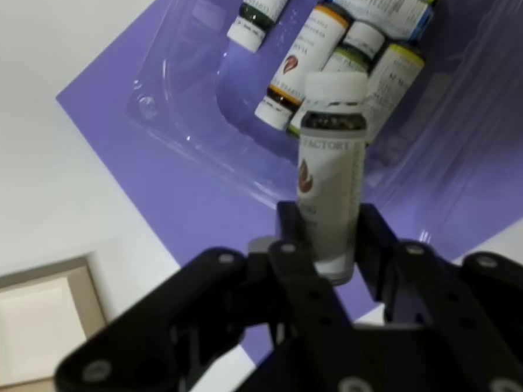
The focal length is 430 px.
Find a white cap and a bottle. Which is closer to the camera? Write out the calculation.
White cap: pixel (246, 34), depth: about 27.7 cm
Bottle: pixel (332, 126), depth: about 14.8 cm
Compare the depths: 14.8 < 27.7
Closer: bottle
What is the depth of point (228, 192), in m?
0.306
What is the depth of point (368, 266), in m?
0.149
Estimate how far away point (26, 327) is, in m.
0.356
